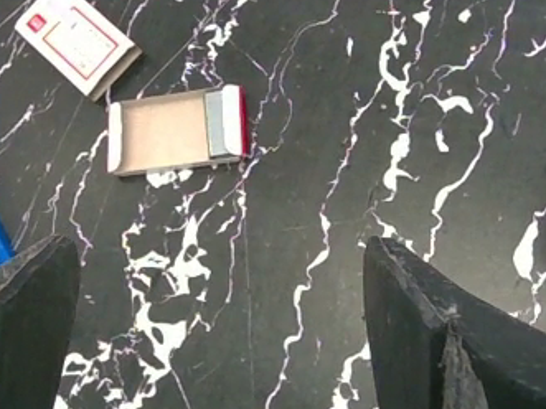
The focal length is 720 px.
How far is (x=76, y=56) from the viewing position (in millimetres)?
388

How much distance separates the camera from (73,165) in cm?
38.5

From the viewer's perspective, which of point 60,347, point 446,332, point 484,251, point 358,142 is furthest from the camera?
point 358,142

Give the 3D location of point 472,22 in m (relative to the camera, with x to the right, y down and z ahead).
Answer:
(0.100, -0.092, 0.358)

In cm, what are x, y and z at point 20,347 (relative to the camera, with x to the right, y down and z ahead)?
(-4.0, 2.3, 11.5)

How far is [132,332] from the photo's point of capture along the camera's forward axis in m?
0.356

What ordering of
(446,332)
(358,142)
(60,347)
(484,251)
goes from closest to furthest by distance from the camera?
(446,332) < (60,347) < (484,251) < (358,142)

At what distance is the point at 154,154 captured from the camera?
373 mm

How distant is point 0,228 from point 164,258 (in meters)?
0.095

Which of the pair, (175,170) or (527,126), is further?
(175,170)

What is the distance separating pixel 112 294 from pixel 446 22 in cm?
21.8

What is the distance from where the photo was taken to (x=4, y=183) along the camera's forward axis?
0.391m

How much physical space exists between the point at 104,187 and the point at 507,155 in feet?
0.668

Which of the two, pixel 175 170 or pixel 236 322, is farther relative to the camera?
pixel 175 170

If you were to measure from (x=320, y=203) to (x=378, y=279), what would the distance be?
0.720 feet

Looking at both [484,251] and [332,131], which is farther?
[332,131]

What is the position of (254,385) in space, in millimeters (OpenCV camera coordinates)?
(-9, 84, 338)

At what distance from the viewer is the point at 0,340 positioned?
0.105 meters

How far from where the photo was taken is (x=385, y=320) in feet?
0.416

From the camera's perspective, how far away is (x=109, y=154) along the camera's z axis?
0.369m

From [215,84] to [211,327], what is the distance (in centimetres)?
12.7

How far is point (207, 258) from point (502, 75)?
0.170 meters

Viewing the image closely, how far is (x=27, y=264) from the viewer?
0.405 ft
